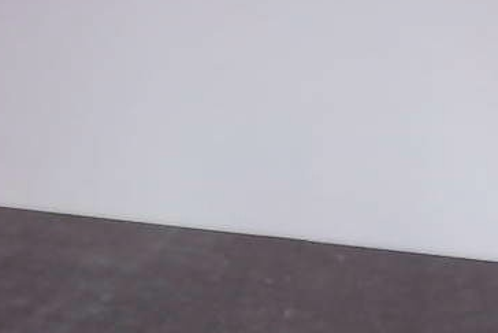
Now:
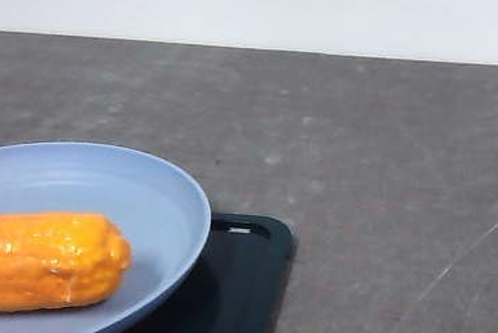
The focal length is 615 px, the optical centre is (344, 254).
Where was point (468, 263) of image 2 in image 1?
out of view
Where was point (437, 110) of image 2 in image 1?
[410, 305]
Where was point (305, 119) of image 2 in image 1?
[287, 312]
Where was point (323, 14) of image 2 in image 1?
[309, 207]
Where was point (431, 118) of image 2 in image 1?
[405, 314]
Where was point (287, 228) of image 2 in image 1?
out of view
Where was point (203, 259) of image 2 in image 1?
out of view
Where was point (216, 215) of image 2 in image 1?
out of view
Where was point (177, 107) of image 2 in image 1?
[166, 296]
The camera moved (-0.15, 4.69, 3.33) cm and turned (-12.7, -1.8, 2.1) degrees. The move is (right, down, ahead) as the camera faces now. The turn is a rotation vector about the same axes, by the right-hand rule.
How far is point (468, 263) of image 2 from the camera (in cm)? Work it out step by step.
In image 1: out of view, so can't triangulate
Depth ≈ 37.2 cm
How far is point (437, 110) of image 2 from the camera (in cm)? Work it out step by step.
In image 1: (410, 305)
Lens distortion: small
Without the rotation = (410, 305) rotated by (12.7, 1.8, -2.1) degrees = (430, 165)
Parallax in y = 165 - 110 = 55 px
Pixels from centre = 165 - 254 = -89 px
Depth = (focal length * move down - pixels from centre * move ahead) / parallax = (615 * 4.69 - (-89) * 3.33) / 55 = (2884.35 - (-296.37)) / 55 = 3180.72 / 55 = 57.8 cm
